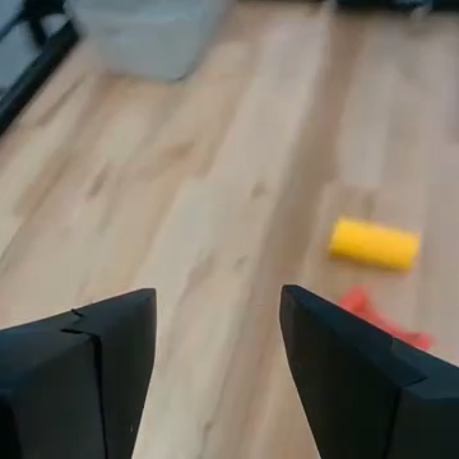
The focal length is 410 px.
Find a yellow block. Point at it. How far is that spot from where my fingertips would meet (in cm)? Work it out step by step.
Where the fingertips would meet: at (217, 305), depth ~ 11.0 cm
Yellow block: at (374, 244), depth ~ 32.0 cm
Ahead = object depth - fingertip depth = 32.0 - 11.0 = 21.0 cm
Right of the fingertips ~ 14.2 cm
Down from the fingertips ~ -1.1 cm
Total distance = sqrt(ahead**2 + right**2 + down**2) = sqrt(21.0**2 + 14.2**2 + (-1.1)**2) = 25.4 cm
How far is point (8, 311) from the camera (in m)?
0.36
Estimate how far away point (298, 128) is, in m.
0.43
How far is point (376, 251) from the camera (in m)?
0.32
